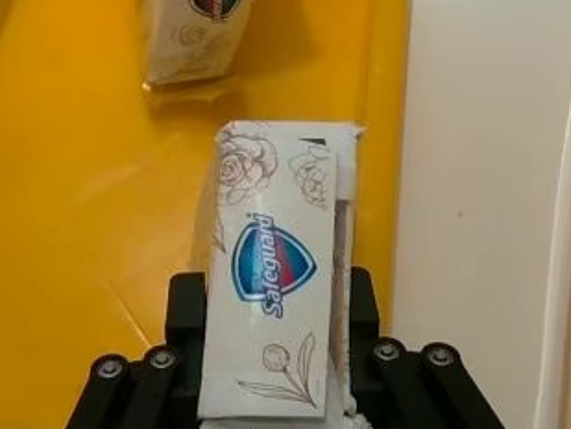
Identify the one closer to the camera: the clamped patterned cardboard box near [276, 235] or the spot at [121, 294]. the clamped patterned cardboard box near [276, 235]
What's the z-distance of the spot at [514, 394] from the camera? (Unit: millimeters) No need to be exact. around 250 mm
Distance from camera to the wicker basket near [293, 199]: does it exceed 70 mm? I don't see a wicker basket.
